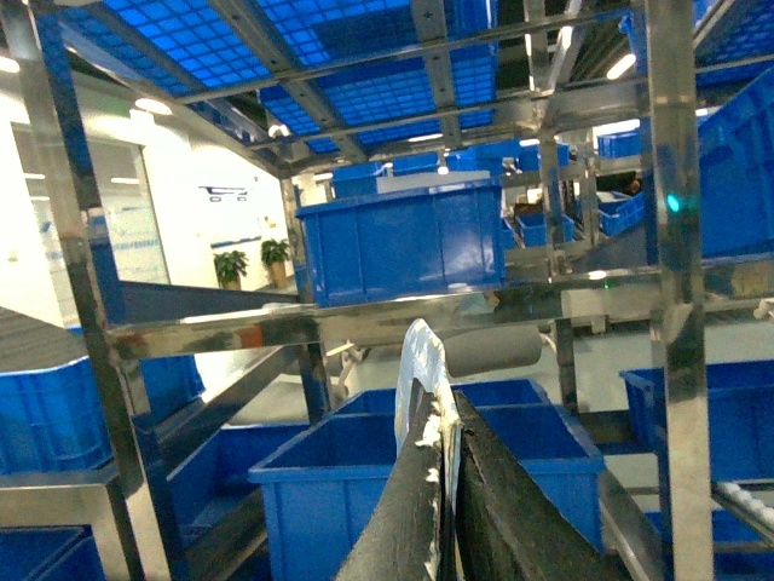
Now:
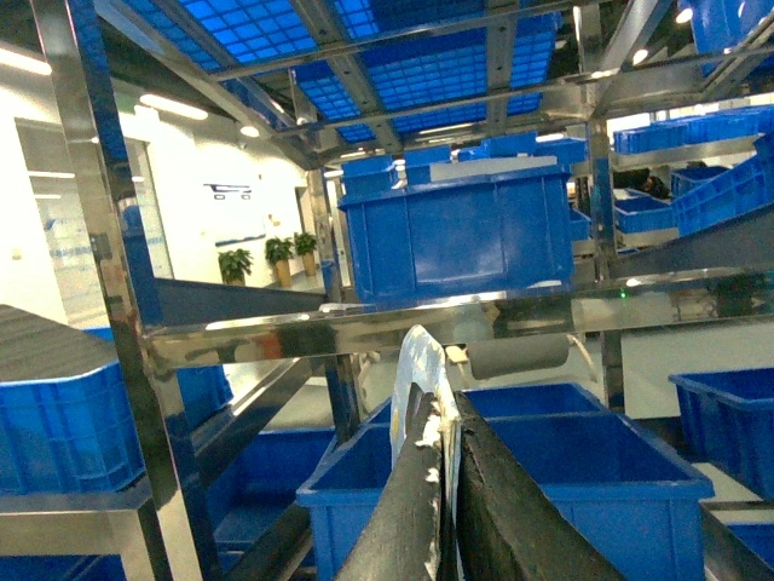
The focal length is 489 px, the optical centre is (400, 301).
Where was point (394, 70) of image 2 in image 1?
[350, 91]
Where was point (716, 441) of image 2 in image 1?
[656, 432]
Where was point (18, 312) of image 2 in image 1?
[8, 312]
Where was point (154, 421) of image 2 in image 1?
[118, 406]
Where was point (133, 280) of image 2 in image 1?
[99, 283]
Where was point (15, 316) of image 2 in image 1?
[5, 315]
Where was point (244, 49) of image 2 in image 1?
[209, 74]
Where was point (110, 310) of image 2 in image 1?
[79, 309]
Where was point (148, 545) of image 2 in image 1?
[115, 516]
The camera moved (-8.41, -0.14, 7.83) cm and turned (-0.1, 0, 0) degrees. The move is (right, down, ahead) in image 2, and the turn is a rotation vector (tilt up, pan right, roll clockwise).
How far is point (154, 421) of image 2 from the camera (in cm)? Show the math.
Match in image 1: (118, 406)
Lens distortion: small
Corrected for the turn = (118, 406) rotated by (0.1, 0, 0) degrees = (118, 405)
Parallax in x = 118 - 154 = -36 px
Pixels from centre = 118 - 400 = -282 px
Depth = (focal length * move right - pixels from centre * move ahead) / parallax = (489 * (-8.41) - (-282) * 7.83) / (-36) = (-4112.49 - (-2208.06)) / (-36) = -1904.43 / (-36) = 52.9 cm
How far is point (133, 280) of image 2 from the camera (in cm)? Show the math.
Match in image 1: (99, 283)
Lens distortion: small
Corrected for the turn = (99, 283) rotated by (0.1, 0, 0) degrees = (99, 282)
Parallax in x = 99 - 133 = -34 px
Pixels from centre = 99 - 400 = -301 px
Depth = (focal length * move right - pixels from centre * move ahead) / parallax = (489 * (-8.41) - (-301) * 7.83) / (-34) = (-4112.49 - (-2356.83)) / (-34) = -1755.66 / (-34) = 51.6 cm
